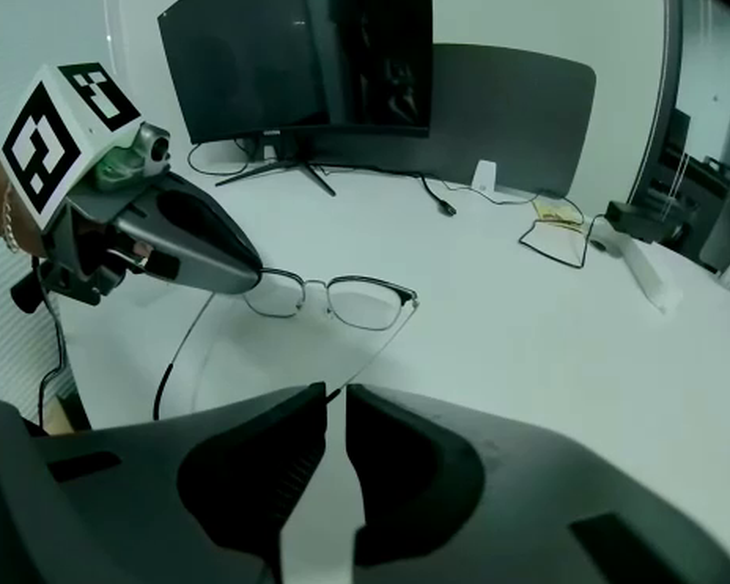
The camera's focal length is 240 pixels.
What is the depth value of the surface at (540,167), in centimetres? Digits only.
35.8
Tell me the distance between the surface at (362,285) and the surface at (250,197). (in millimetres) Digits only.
341
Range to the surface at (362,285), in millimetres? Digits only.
240
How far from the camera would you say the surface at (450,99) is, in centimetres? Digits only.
34.0
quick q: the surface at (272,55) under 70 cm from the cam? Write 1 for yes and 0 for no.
1
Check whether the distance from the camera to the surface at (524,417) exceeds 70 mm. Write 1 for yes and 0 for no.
1
